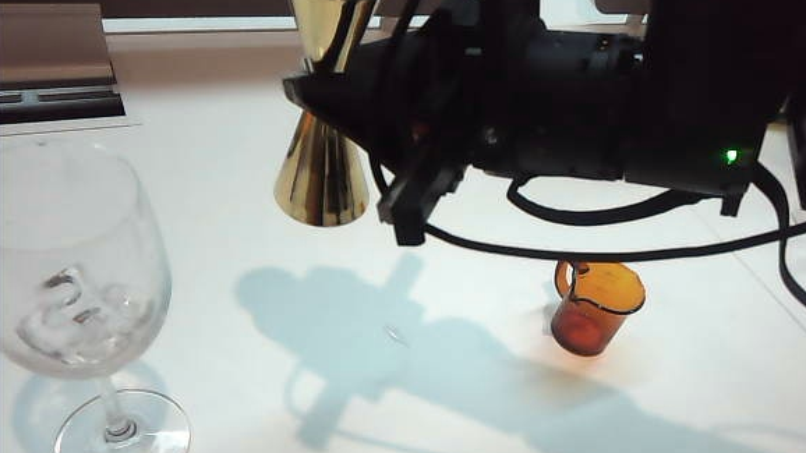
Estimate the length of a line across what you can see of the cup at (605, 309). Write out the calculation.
True size: about 6.0 cm
Edge pixels: (557, 307), (635, 311)
Apparent size = sqrt((635 - 557)^2 + (311 - 307)^2) = 78 px
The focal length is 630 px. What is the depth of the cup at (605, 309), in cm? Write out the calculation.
Distance from the camera = focal length * true size / apparent size = 630 * 6.0 / 78 = 48.5 cm
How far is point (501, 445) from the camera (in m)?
0.44
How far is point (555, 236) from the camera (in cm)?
60.3
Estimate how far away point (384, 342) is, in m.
0.48
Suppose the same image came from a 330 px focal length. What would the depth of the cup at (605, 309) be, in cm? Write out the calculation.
Distance from the camera = focal length * true size / apparent size = 330 * 6.0 / 78 = 25.4 cm
